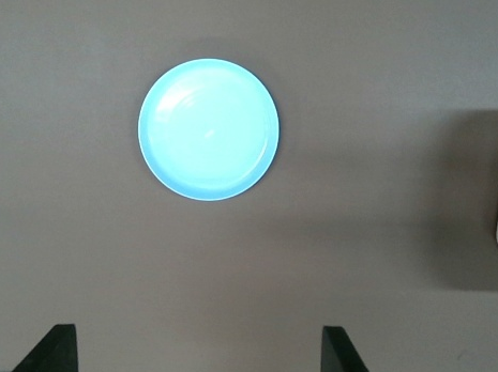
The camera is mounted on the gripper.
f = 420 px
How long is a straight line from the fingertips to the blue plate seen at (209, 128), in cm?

42.3 cm

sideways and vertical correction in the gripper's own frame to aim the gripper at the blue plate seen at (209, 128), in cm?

1.2 cm left / 11.3 cm up

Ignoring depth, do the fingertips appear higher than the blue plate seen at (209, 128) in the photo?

no

